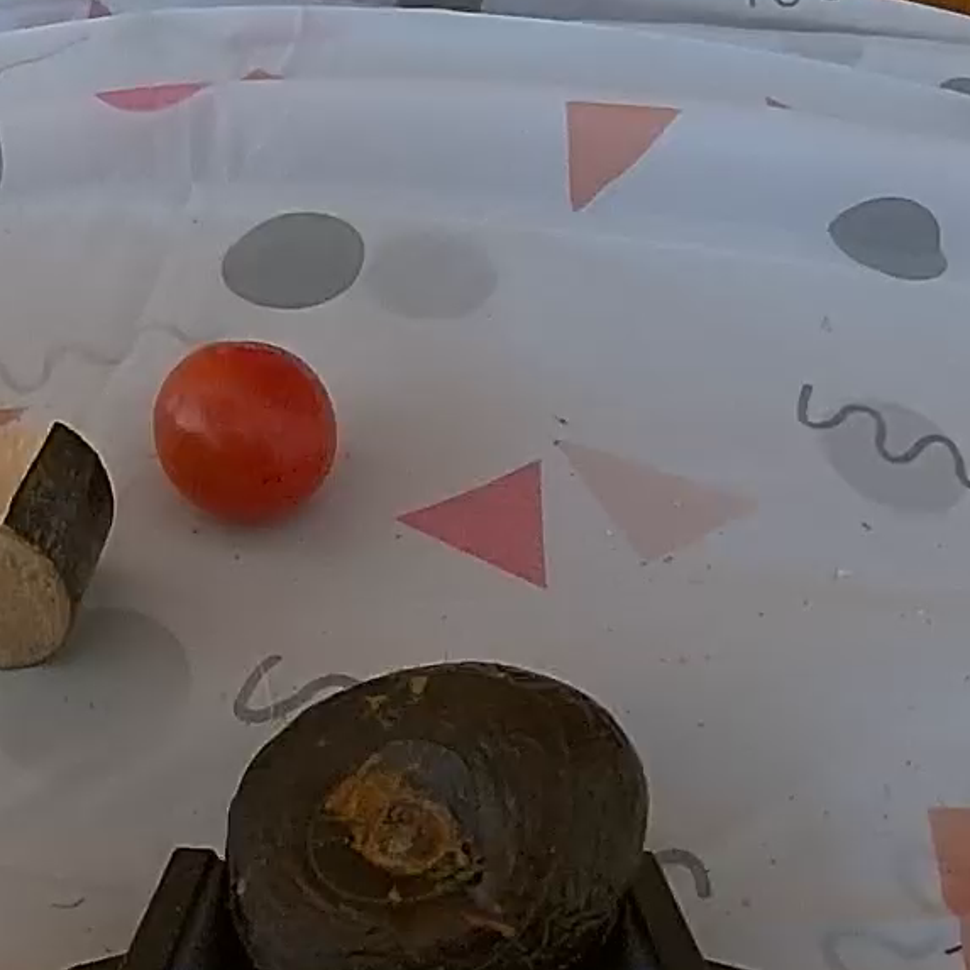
Input: Which arrow key, left or right, moves a cursor on this image from the dark brown fruit seen at (435, 855) toward the red tomato seen at (244, 432)?
Output: left
Input: If the red tomato seen at (244, 432) is nudged a bit to the right in the camera view, does the horizontal gap between it and the dark brown fruit seen at (435, 855) shrink?
Output: yes
Input: If a scanner read this picture from top to bottom, which of the red tomato seen at (244, 432) or the dark brown fruit seen at (435, 855) would get scanned last?
Output: the dark brown fruit
Input: If the gripper always grabs whichever remaining object is closest to the camera, would it grab the dark brown fruit seen at (435, 855) earlier than the red tomato seen at (244, 432)?
Output: yes
